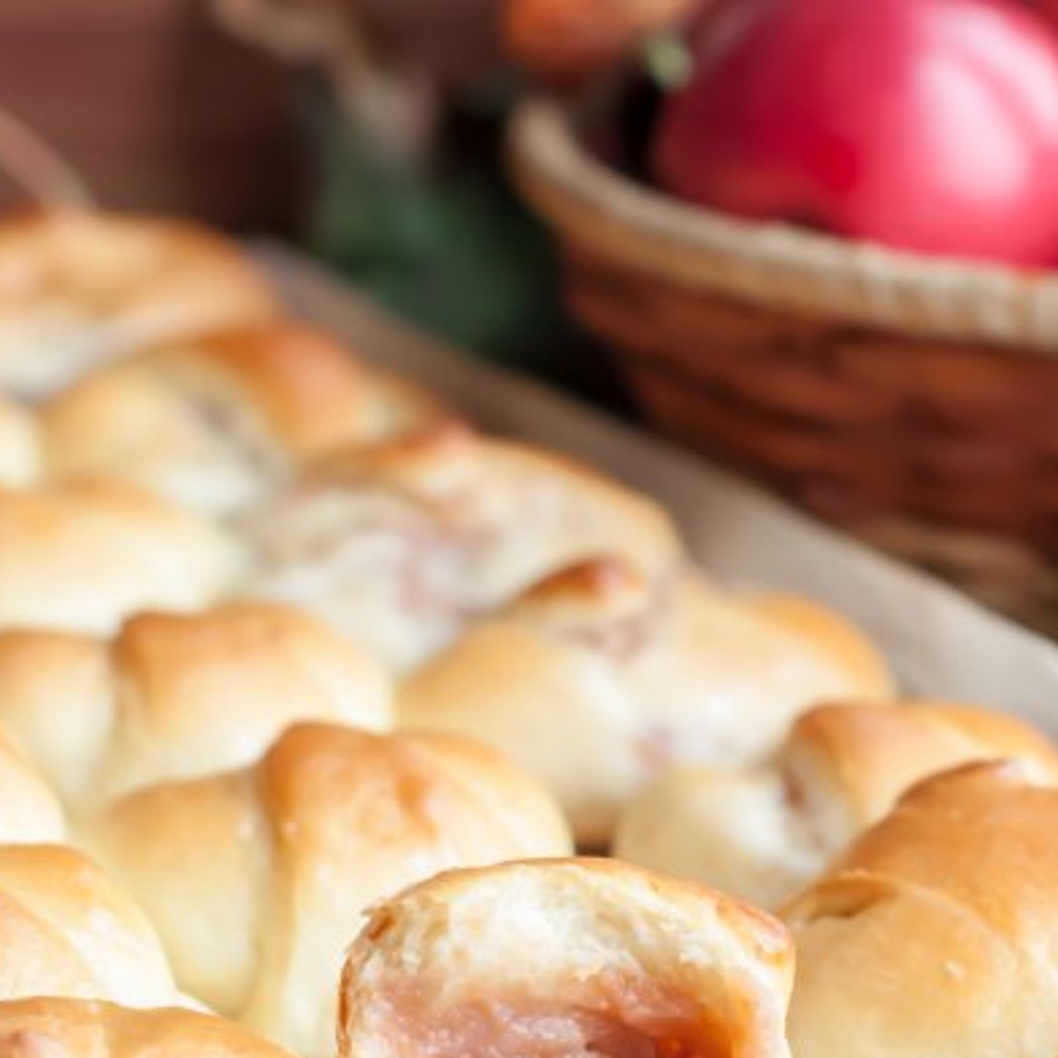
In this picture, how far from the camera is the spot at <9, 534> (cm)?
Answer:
71.0 centimeters
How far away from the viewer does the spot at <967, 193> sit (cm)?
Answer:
76.8 centimeters
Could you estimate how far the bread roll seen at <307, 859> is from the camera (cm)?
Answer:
60.2 centimeters
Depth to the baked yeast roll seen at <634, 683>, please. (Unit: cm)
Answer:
70.1 centimeters
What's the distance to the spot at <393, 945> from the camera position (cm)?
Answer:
54.7 centimeters
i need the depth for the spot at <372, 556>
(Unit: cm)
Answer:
73.6 centimeters
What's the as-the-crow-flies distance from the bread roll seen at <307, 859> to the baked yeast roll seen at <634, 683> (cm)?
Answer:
11.4 centimeters
